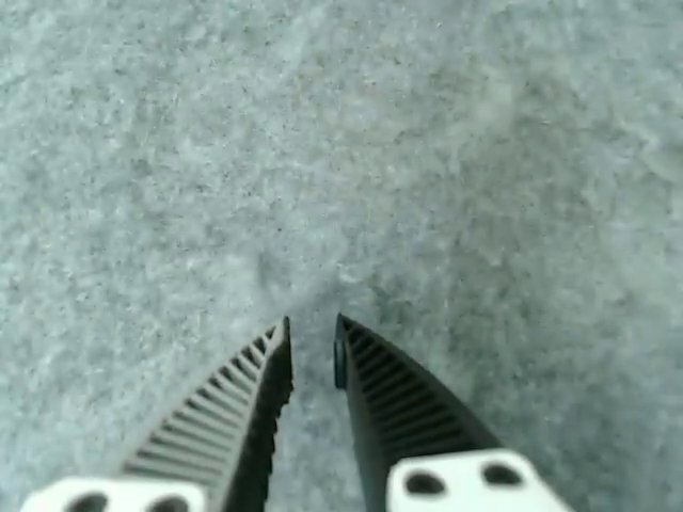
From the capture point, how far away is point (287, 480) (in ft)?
0.47

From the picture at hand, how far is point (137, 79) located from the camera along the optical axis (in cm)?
16.6

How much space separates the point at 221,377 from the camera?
9.9 centimetres

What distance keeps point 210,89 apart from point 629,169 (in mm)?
139

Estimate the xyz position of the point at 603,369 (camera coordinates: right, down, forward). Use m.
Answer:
(0.079, 0.034, 0.141)

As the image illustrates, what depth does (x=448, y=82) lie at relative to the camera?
162mm

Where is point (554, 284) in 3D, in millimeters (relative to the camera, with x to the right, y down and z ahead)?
(67, 10, 146)

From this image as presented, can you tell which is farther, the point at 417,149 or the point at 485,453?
the point at 417,149

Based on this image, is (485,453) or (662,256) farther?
(662,256)

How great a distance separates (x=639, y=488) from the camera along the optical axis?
0.14 metres

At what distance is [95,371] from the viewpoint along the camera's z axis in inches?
6.02

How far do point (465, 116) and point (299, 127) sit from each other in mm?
55

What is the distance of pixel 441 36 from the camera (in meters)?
0.17

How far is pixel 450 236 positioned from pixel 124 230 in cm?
10.5

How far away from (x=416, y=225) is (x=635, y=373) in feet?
0.25

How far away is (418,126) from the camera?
0.16 m

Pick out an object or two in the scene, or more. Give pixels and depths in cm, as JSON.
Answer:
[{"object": "fuzzy grey desk", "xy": [480, 160], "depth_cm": 15.8}]
